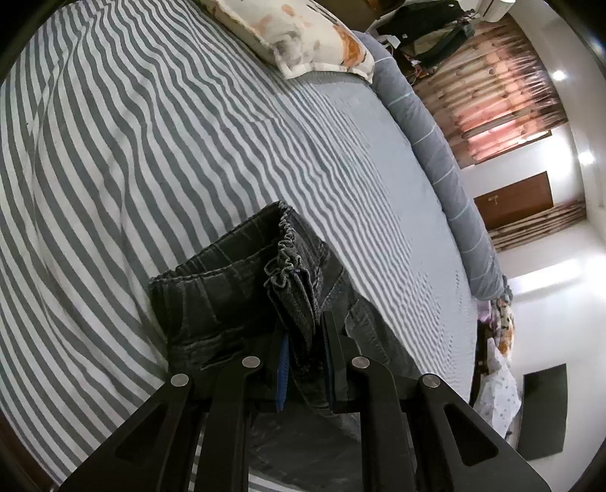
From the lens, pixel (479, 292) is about 103.5 centimeters away.
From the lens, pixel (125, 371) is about 10.5 centimeters away.
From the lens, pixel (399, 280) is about 39.1 centimeters away.
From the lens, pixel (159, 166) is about 15.4 centimeters away.
